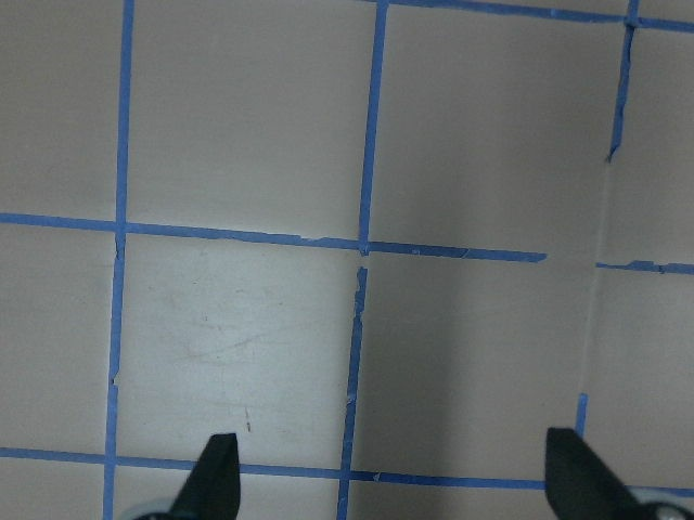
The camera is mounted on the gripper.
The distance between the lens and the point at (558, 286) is 51.3 cm.
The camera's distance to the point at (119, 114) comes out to 48.6 cm.
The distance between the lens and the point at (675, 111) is 50.0 cm.
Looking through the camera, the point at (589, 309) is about 51.6 cm away.
